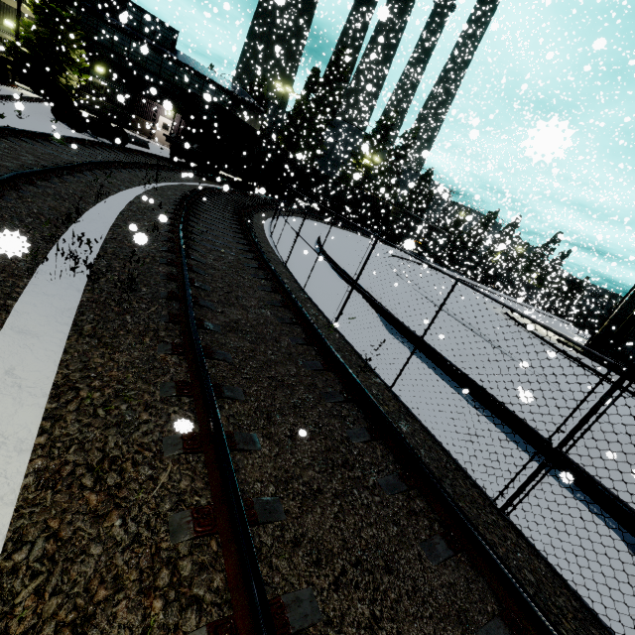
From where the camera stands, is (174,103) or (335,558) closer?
(335,558)

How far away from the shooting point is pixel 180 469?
239 centimetres

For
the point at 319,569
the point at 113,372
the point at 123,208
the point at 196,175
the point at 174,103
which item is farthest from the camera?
the point at 174,103

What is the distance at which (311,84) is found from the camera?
45625mm

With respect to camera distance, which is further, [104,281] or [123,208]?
[123,208]

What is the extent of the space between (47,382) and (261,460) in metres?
1.97

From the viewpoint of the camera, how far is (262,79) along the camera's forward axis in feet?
157

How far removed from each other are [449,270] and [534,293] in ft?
102

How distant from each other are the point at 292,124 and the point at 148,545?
4525 centimetres

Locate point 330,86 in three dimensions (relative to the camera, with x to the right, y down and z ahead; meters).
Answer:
(1.82, -31.38, 43.19)

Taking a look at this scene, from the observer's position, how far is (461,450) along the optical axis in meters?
4.63

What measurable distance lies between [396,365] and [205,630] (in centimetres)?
536

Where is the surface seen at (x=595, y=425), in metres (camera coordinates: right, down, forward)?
(7.21, 2.79, 8.23)

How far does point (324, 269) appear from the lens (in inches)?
474

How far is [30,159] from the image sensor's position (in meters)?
8.05

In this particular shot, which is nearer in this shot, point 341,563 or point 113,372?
point 341,563

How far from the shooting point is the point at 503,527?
3465mm

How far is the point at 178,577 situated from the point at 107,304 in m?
3.35

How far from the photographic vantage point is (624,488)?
18.1 feet

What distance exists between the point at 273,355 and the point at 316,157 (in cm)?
4911

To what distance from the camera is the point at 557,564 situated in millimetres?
3404

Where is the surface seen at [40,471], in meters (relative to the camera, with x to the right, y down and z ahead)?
(-1.84, 1.02, 2.11)

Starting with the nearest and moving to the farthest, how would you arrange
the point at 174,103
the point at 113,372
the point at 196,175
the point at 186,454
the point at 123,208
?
the point at 186,454 < the point at 113,372 < the point at 123,208 < the point at 196,175 < the point at 174,103
